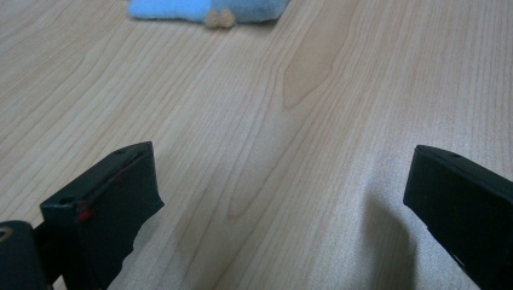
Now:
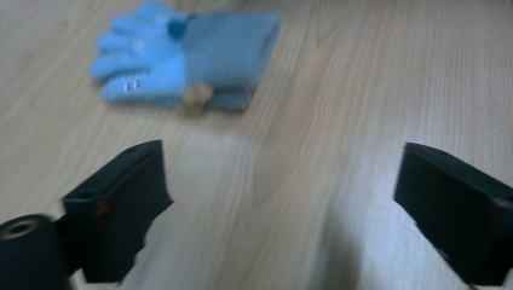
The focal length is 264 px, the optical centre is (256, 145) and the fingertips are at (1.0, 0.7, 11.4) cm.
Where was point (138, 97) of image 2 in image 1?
[162, 16]
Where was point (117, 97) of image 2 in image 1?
[142, 15]
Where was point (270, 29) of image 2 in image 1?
out of view
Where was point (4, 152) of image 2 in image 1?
[28, 56]
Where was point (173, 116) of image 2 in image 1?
[201, 30]
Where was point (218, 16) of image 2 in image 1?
out of view
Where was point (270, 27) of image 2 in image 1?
out of view
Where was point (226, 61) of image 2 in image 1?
out of view
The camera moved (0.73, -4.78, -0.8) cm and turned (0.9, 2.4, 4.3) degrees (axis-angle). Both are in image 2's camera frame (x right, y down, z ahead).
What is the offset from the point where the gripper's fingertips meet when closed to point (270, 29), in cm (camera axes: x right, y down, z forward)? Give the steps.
Match in image 1: out of view, so can't triangulate
Depth by eye: about 15.6 cm
Right of the camera = (x - centre x) * depth / focal length = (270 - 256) * 15.6 / 264 = 0.8 cm
Down from the camera = (y - centre y) * depth / focal length = (29 - 145) * 15.6 / 264 = -6.9 cm
Offset = (right, down, depth) - fingertips = (0.8, -6.9, 15.6) - (1.0, 0.7, 11.4) = (-0.2, -7.6, 4.2) cm
Between the fingers? no
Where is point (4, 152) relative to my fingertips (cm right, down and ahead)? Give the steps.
Match in image 1: (28, 56)
Lens distortion: small
Without the rotation = (28, 56) rotated by (-0.9, -2.4, -4.3) degrees = (3, 76)
Disparity in y = 76 - 152 = -76 px
Pixels from centre = 76 - 145 = -69 px
Depth = (focal length * move down - pixels from centre * move ahead) / disparity = (264 * (-4.78) - (-69) * (-0.8)) / (-76) = (-1261.92 - 55.2) / (-76) = -1317.12 / (-76) = 17.3 cm
Right of the camera: about -16.7 cm
Down from the camera: about 0.5 cm
Offset = (right, down, depth) - fingertips = (-16.7, 0.5, 17.3) - (1.0, 0.7, 11.4) = (-17.7, -0.2, 5.9) cm
Between the fingers? no
